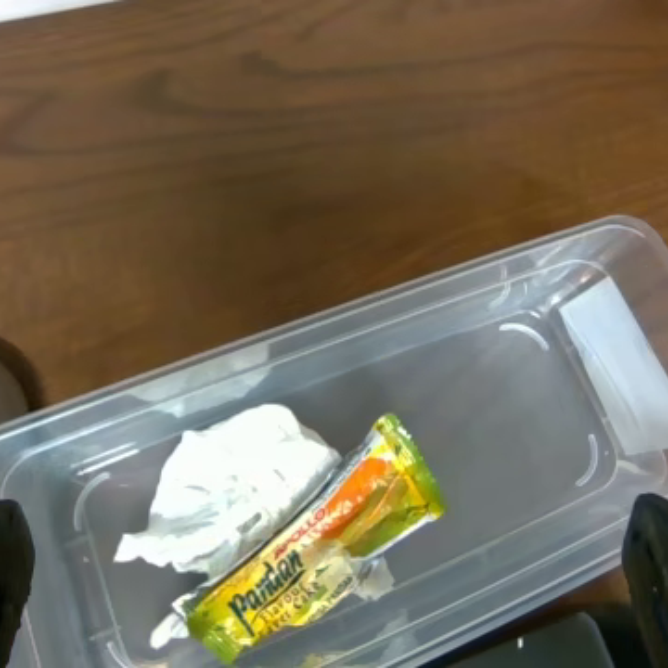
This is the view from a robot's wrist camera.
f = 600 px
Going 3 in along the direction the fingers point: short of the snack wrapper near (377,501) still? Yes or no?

yes

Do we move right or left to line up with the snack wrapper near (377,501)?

right

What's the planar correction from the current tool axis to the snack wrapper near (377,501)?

right 1.1 in, down 4.6 in

